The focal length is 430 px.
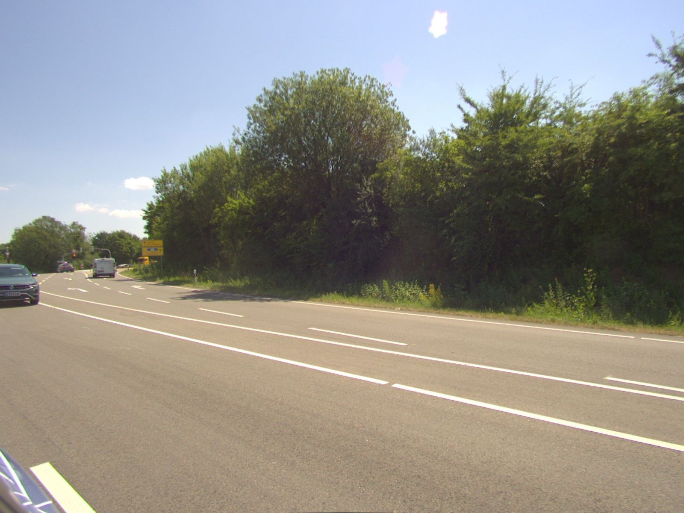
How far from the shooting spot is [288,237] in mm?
27453

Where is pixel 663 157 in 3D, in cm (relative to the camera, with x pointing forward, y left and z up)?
(1145, -872, 260)

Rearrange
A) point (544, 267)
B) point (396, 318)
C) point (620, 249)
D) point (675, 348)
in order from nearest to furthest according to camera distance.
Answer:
point (675, 348) → point (396, 318) → point (620, 249) → point (544, 267)

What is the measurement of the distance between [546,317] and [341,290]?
33.2ft

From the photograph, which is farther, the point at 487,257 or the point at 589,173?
the point at 487,257

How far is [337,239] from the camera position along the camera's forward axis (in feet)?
77.9

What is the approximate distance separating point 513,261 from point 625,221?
4072mm

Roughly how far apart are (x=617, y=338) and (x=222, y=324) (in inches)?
341

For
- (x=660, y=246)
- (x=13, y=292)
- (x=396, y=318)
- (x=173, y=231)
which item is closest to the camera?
(x=396, y=318)

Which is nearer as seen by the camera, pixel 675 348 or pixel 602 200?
pixel 675 348

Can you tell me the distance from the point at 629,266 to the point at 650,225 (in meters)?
1.41

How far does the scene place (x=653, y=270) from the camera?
41.0 feet

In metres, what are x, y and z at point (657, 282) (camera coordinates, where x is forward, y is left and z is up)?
(12.40, -9.25, -0.75)

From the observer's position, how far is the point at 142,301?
18810 millimetres

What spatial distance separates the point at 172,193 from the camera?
138 ft

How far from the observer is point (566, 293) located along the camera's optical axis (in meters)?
13.9

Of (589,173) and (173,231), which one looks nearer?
(589,173)

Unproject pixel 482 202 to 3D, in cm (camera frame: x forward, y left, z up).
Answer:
(1504, -499, 186)

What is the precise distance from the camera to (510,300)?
13.6 metres

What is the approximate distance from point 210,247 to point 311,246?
21.9m

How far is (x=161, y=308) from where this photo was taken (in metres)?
15.3

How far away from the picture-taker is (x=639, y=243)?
13864 mm

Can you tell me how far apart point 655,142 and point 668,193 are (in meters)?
1.43
